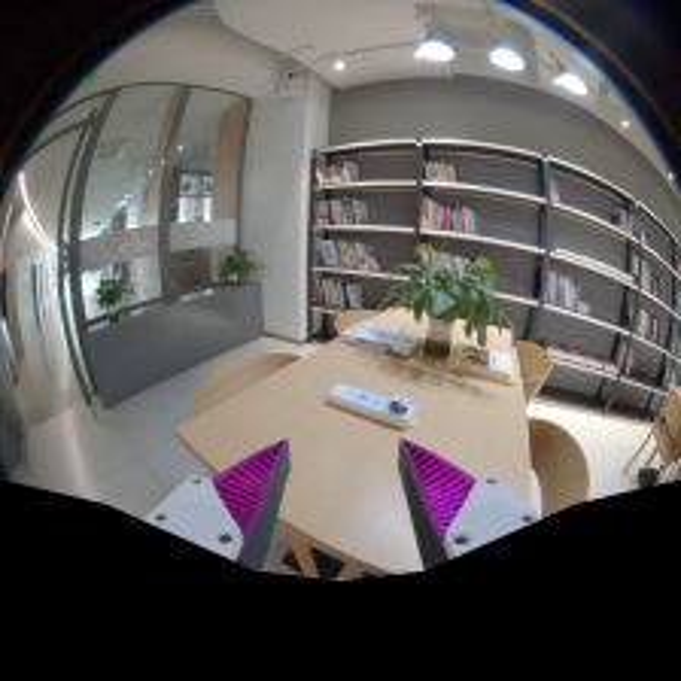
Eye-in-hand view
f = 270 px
> Which lies at a shorter distance from the camera: point x=220, y=384 or point x=387, y=168?
1. point x=387, y=168
2. point x=220, y=384
2.
> closer to camera: point x=424, y=396 or point x=469, y=244?
1. point x=469, y=244
2. point x=424, y=396
2.
> How far is point x=381, y=190 from where the picture was taken?
1. 12 feet
2. 4 feet
3. 7 feet
4. 19 feet
3.
